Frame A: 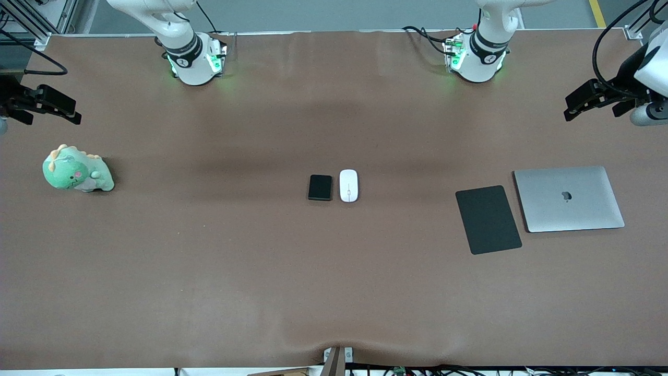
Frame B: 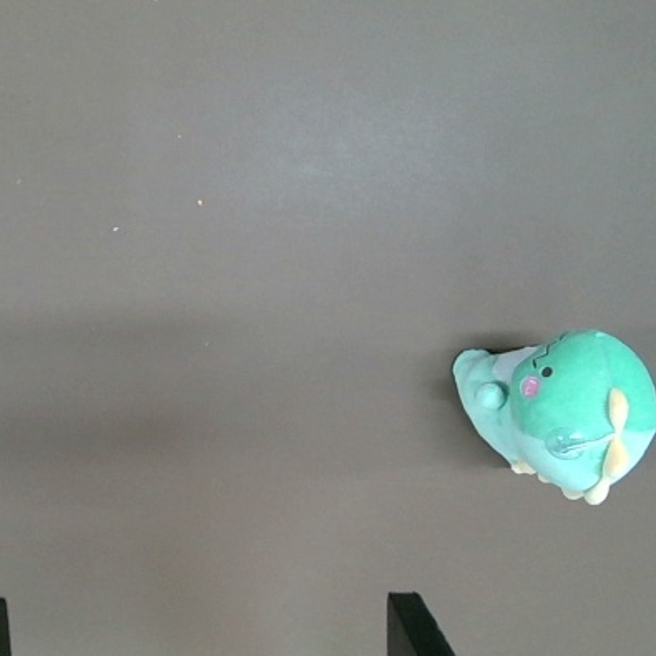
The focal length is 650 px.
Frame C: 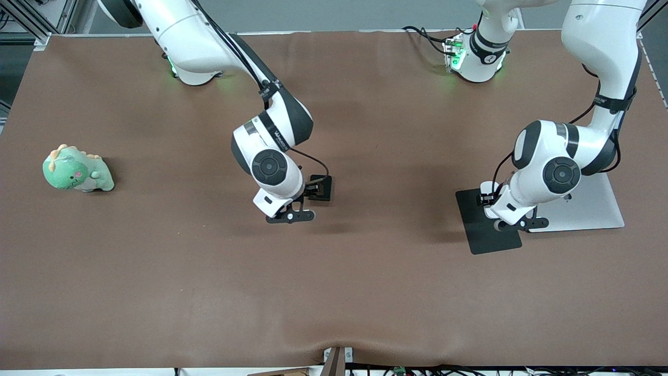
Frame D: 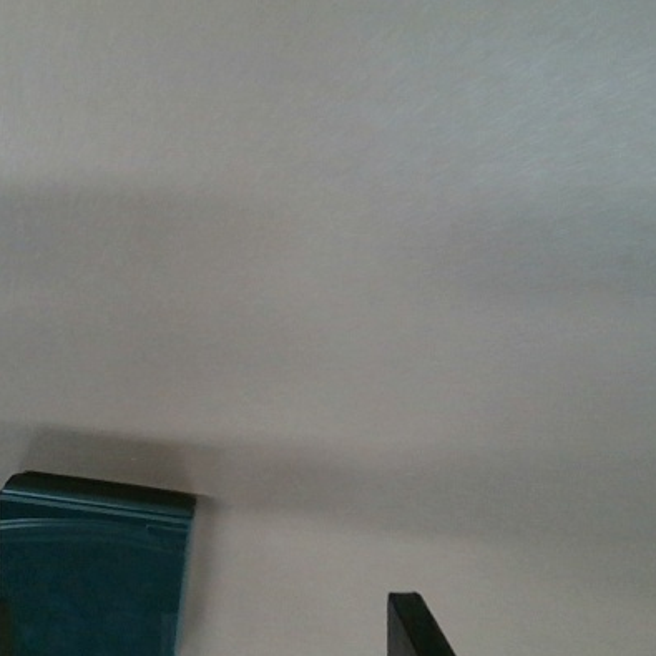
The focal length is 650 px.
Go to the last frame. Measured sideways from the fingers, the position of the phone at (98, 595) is 0.043 meters left.
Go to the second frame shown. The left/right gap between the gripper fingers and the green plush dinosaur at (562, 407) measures 0.251 meters right.
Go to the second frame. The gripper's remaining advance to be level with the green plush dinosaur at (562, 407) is 0.308 meters.
